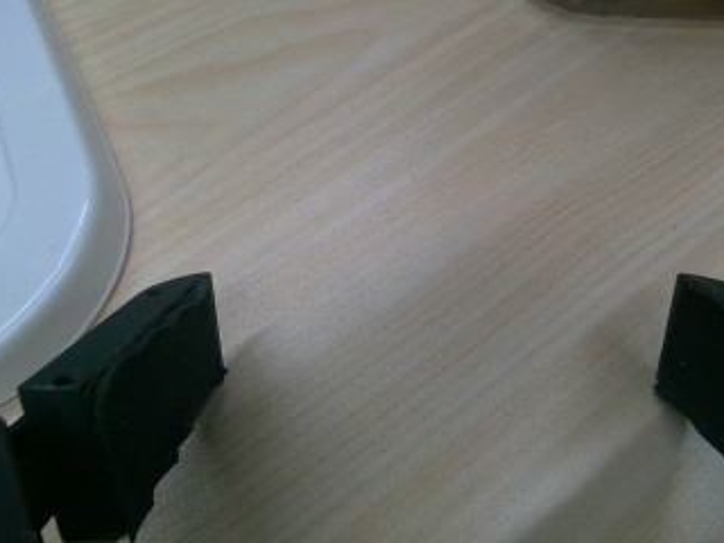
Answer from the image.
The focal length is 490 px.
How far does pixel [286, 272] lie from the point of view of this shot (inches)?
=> ~4in
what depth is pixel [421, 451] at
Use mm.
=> ~95mm
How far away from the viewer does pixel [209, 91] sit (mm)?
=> ~141mm
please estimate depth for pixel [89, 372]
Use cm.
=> ~6cm
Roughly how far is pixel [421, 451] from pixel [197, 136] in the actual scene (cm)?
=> ~10cm
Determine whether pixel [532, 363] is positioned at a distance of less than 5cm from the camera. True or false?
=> False
